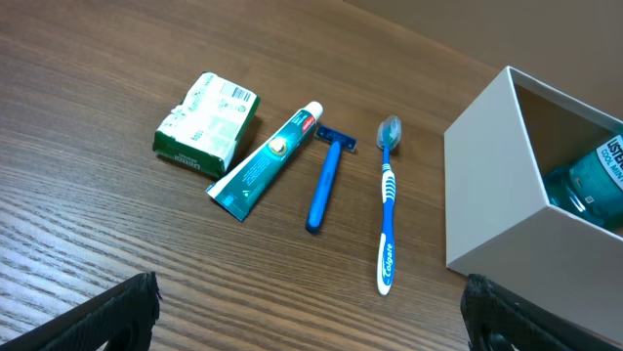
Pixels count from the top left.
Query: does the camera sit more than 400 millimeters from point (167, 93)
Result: no
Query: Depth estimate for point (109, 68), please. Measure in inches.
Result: Somewhere near 11.2 inches.
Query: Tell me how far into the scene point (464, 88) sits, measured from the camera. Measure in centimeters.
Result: Looks like 48.7 centimeters.
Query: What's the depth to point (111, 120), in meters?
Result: About 0.253 meters.
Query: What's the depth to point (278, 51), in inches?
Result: That's 15.3 inches.
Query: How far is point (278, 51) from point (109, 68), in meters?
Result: My estimate is 0.184 meters.
